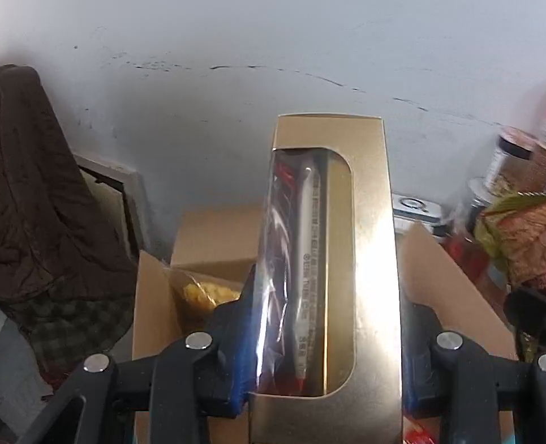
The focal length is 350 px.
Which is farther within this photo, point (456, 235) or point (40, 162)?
point (40, 162)

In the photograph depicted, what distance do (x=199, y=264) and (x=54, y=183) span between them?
52.2cm

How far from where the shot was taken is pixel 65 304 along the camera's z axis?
0.62 meters

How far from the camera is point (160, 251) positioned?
0.91 metres

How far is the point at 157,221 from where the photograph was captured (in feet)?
2.76

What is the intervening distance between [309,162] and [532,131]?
46.8cm

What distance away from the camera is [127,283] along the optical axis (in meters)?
0.73

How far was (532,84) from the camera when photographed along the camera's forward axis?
34.9 centimetres

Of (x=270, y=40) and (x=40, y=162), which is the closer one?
(x=270, y=40)

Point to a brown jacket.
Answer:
[4, 174]

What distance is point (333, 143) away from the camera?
0.332 feet

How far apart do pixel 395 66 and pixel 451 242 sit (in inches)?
10.14

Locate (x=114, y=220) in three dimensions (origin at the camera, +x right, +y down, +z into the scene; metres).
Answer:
(-0.419, 0.004, 0.847)

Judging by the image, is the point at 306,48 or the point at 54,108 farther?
the point at 54,108

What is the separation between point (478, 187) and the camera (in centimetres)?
42.9

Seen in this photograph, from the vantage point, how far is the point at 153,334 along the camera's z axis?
23.2 centimetres

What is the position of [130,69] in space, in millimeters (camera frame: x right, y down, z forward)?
(-306, -303, 628)

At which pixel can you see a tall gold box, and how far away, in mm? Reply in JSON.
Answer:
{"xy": [361, 287], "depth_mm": 83}

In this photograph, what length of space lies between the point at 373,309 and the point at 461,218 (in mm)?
403

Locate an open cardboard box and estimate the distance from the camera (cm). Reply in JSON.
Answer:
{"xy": [151, 310], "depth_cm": 24.6}
